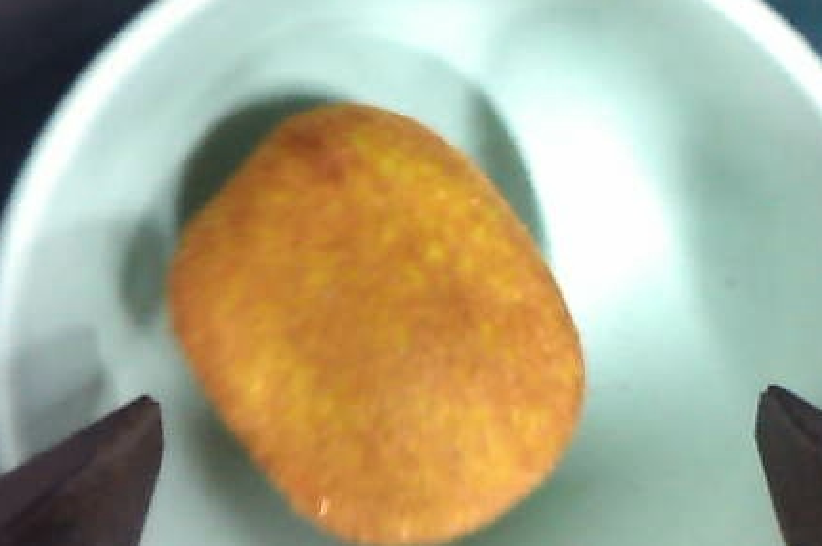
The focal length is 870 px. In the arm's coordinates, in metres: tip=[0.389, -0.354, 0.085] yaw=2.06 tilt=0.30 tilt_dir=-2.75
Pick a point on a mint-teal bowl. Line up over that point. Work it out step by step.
Mint-teal bowl: at (736, 224)
Going straight down, the gripper lands at: (469, 406)
Gap right in the image ≈ 0.050 m
Gap up in the image ≈ 0.023 m
Image right, in the arm's axes = (cos(yaw), sin(yaw)) = (cos(2.06), sin(2.06)) = (-0.470, 0.883)
Image up, in the arm's axes = (-sin(yaw), cos(yaw)) = (-0.883, -0.470)
Move = gap right × image right + gap up × image up = 0.050 × (-0.470, 0.883) + 0.023 × (-0.883, -0.470) = (-0.044, 0.033) m
Target = tip + move = (0.389, -0.354) + (-0.044, 0.033) = (0.345, -0.321) m
Distance to move = √((-0.044)² + 0.033²) = 0.055 m
Lined up before moving (within 0.02 m)? 0.055 ≥ 0.02, so no
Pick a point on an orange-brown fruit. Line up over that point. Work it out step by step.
Orange-brown fruit: at (375, 321)
Going straight down, the gripper lands at: (469, 406)
Gap right in the image ≈ -0.014 m
Gap up in the image ≈ 0.013 m
Image right, in the arm's axes = (cos(yaw), sin(yaw)) = (cos(2.06), sin(2.06)) = (-0.470, 0.883)
Image up, in the arm's axes = (-sin(yaw), cos(yaw)) = (-0.883, -0.470)
Move = gap right × image right + gap up × image up = -0.014 × (-0.470, 0.883) + 0.013 × (-0.883, -0.470) = (-0.005, -0.018) m
Target = tip + move = (0.389, -0.354) + (-0.005, -0.018) = (0.384, -0.372) m
Distance to move = √((-0.005)² + (-0.018)²) = 0.019 m
Lined up before moving (within 0.02 m)? 0.019 < 0.02, so yes
